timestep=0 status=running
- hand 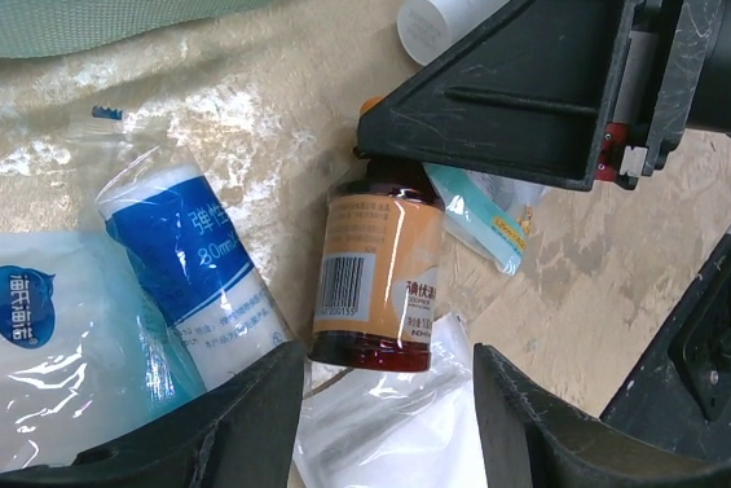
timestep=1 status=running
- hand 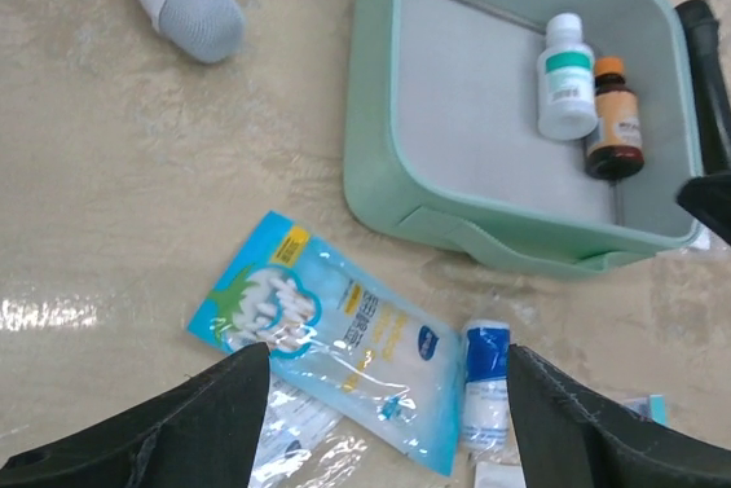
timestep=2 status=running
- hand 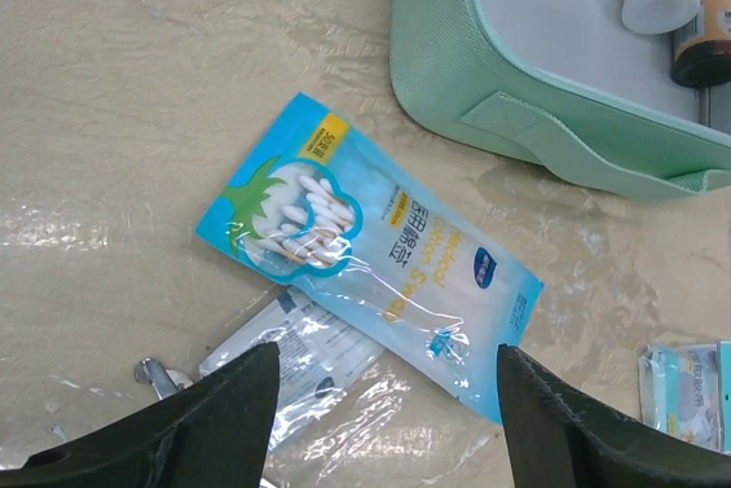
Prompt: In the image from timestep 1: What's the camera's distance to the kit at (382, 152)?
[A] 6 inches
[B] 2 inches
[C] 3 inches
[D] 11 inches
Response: D

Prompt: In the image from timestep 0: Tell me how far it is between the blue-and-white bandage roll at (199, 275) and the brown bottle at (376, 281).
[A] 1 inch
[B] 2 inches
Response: B

